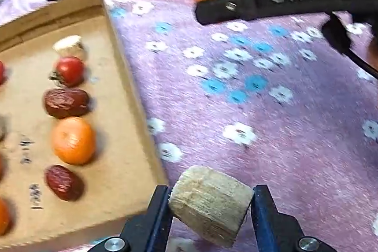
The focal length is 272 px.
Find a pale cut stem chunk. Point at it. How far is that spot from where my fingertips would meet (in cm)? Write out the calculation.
Where the fingertips would meet: at (210, 193), depth ≈ 13.1 cm
Pale cut stem chunk: at (210, 211), depth ≈ 10.0 cm
Ahead = object depth − fingertip depth = 10.0 − 13.1 = -3.1 cm
Right of the fingertips ≈ 0.0 cm
Down from the fingertips ≈ -0.1 cm
Straight-line distance = √(ahead² + right² + down²) = √((-3.1)² + 0.0² + (-0.1)²) = 3.1 cm
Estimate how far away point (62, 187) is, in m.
0.17
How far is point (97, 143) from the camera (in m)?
0.21
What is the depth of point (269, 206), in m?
0.10
